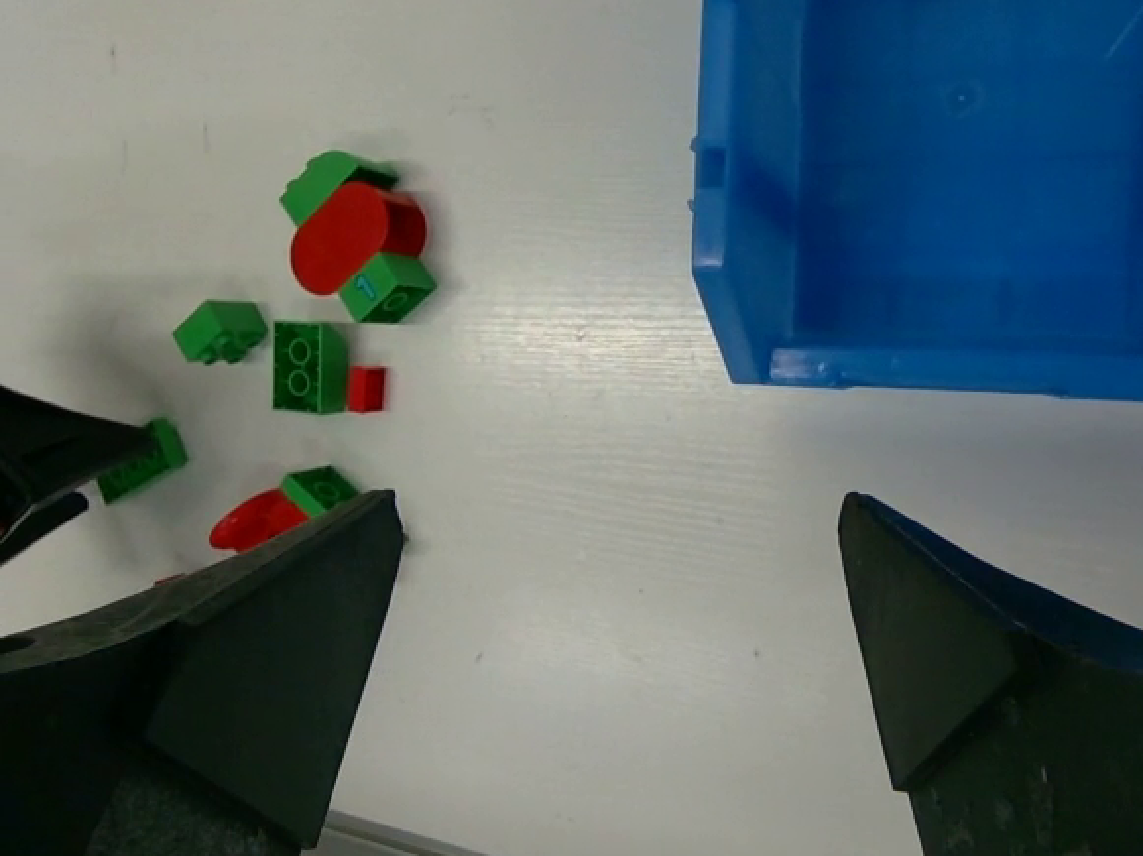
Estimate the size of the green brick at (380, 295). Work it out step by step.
Actual size ≈ 4.0 cm
Edge pixels: (357, 319), (415, 260)
Apparent size = √((415 − 357)² + (319 − 260)²) = 83 px
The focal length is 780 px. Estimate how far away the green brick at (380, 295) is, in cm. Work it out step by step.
Distance = focal length × actual size / apparent size = 780 × 4.0 / 83 = 37.6 cm
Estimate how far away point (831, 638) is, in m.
0.336
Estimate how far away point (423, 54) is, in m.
0.380
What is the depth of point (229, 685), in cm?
9.0
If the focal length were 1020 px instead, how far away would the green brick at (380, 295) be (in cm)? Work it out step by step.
Distance = focal length × actual size / apparent size = 1020 × 4.0 / 83 = 49.2 cm
